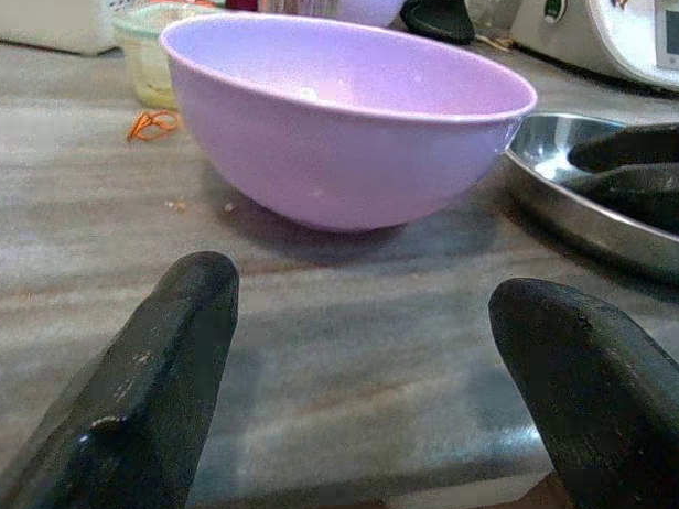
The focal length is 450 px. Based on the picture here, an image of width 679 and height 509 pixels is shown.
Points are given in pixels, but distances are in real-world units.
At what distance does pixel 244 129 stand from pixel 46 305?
7.7cm

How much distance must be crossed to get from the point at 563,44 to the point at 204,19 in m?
0.54

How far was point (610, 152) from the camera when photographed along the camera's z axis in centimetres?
24.4

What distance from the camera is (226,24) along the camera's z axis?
196 mm

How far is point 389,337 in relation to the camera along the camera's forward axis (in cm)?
14.0

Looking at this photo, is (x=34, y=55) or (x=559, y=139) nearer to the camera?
(x=559, y=139)

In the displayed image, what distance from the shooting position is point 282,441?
107 millimetres

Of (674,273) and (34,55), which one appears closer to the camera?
(674,273)

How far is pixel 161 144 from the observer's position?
22.7 cm

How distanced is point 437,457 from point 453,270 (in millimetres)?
79

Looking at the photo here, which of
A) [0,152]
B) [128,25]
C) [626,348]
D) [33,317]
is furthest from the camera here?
[128,25]

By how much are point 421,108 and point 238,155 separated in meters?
0.11

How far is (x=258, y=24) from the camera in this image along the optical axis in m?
0.21

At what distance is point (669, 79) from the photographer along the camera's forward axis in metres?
0.51

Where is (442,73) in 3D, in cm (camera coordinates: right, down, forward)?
(5.0, -8.9, 21.8)

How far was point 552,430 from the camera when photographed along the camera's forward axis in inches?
3.16

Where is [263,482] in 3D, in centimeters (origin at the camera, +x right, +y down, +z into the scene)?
(-1.7, 5.2, 10.1)

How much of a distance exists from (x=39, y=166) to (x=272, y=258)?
11.5 cm

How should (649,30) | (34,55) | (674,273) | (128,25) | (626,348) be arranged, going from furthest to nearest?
(649,30) > (34,55) > (128,25) > (674,273) > (626,348)

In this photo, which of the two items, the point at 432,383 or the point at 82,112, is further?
the point at 82,112

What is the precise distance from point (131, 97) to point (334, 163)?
204mm

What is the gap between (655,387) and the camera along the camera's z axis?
0.198 feet

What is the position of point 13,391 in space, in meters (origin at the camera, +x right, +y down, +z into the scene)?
(-0.078, 0.033, 0.106)
